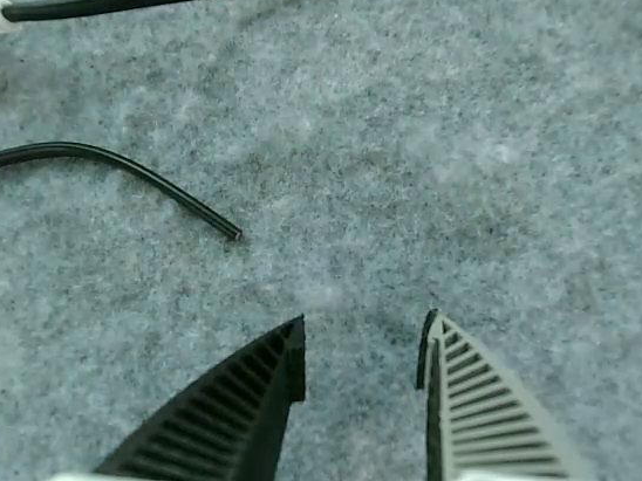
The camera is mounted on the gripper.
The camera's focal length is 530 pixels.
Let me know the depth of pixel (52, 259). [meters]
Estimated at 0.147 m.
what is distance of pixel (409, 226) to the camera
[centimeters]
About 13.1 cm.
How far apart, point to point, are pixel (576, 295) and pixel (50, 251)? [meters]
That's roughly 0.137 m.
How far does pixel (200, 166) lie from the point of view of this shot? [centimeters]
Roughly 14.2 cm from the viewpoint.
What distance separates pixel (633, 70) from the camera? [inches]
It's about 5.0 in away.
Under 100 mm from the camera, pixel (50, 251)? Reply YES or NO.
NO
